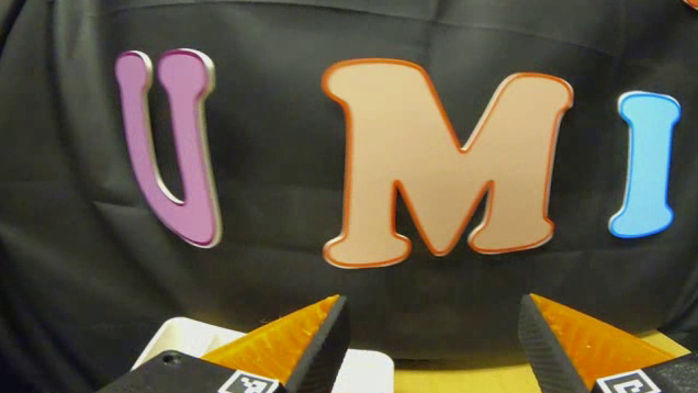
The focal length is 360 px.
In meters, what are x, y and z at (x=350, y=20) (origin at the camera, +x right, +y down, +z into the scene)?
(-0.009, -0.258, 0.408)

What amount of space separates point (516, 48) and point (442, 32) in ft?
0.35

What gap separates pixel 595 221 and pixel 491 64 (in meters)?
0.33

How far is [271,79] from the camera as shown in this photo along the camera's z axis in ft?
1.41

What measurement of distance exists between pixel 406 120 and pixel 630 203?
405mm

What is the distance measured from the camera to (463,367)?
628 mm

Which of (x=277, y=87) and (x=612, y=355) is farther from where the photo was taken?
(x=277, y=87)

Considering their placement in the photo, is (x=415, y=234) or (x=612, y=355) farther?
(x=415, y=234)

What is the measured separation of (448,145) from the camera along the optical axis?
0.42m

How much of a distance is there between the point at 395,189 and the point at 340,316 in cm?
31.6

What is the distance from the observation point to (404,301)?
1.651 feet

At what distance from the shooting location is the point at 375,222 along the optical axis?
0.45 m

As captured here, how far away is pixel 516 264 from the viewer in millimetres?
479

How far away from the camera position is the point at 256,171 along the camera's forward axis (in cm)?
46.0

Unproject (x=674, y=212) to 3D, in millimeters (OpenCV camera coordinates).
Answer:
(578, 65, 438)

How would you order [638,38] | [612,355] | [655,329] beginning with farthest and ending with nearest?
[655,329], [638,38], [612,355]

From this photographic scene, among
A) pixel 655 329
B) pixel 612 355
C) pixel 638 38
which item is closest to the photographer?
pixel 612 355

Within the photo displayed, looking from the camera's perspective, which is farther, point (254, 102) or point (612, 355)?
point (254, 102)

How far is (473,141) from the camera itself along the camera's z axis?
1.368 ft

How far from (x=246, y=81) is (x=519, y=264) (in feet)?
1.61

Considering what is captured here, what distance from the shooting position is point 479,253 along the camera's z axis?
0.47m

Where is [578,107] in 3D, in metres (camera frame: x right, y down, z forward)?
(0.325, -0.139, 0.406)

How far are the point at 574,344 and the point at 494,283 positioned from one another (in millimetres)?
439
